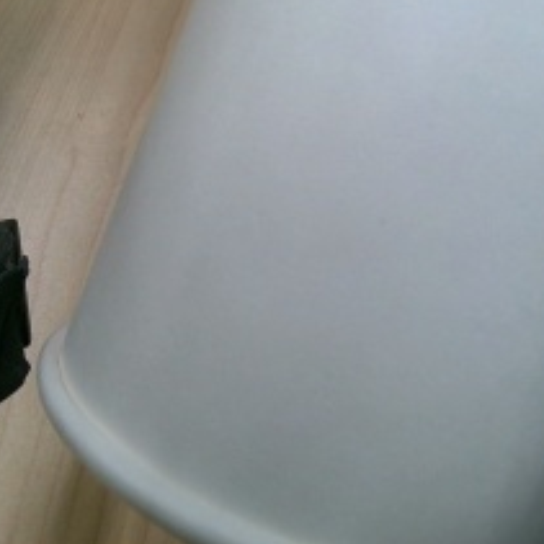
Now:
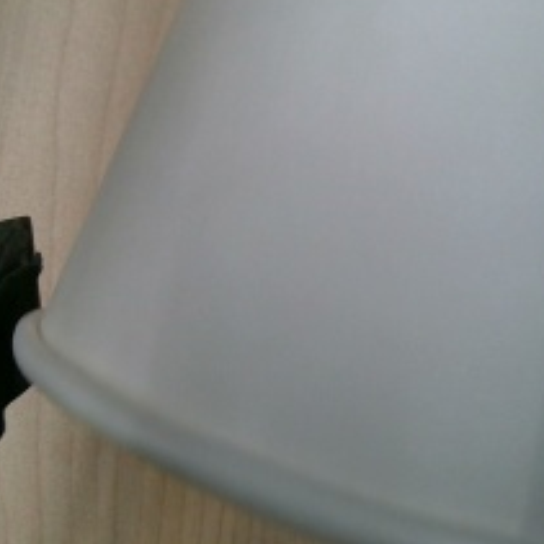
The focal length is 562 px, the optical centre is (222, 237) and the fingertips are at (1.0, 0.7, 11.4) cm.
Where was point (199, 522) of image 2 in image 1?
out of view
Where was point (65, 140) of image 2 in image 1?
[49, 273]
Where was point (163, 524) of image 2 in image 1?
out of view
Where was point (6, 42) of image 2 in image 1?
[10, 183]
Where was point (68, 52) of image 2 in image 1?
[64, 198]
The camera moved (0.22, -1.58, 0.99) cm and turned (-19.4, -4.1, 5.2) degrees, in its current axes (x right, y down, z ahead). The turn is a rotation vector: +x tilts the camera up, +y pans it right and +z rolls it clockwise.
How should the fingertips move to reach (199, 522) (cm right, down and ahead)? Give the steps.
Match in image 1: out of view, so can't triangulate
Depth by eye ≈ 15.3 cm
Right of the camera = (x - centre x) * depth / focal length = (199 - 222) * 15.3 / 562 = -0.6 cm
Down from the camera = (y - centre y) * depth / focal length = (522 - 237) * 15.3 / 562 = 7.8 cm
From the fingertips = (right, down, depth) - fingertips = (-0.6, 7.8, 15.3) - (1.0, 0.7, 11.4) = (-1.6, 7.1, 3.9) cm
Between the fingers? no
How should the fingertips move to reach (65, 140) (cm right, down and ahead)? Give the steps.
Match in image 1: (49, 273)
Lens distortion: small
Corrected for the turn = (49, 273) rotated by (19.4, 4.1, -5.2) degrees = (83, 94)
Parallax in y = 94 - 140 = -46 px
Pixels from centre = 94 - 237 = -143 px
Depth = (focal length * move down - pixels from centre * move ahead) / parallax = (562 * (-1.58) - (-143) * 0.99) / (-46) = (-887.96 - (-141.57)) / (-46) = -746.39 / (-46) = 16.2 cm
Right of the camera = (x - centre x) * depth / focal length = (65 - 222) * 16.2 / 562 = -4.5 cm
Down from the camera = (y - centre y) * depth / focal length = (140 - 237) * 16.2 / 562 = -2.8 cm
From the fingertips = (right, down, depth) - fingertips = (-4.5, -2.8, 16.2) - (1.0, 0.7, 11.4) = (-5.5, -3.5, 4.8) cm
Between the fingers? no
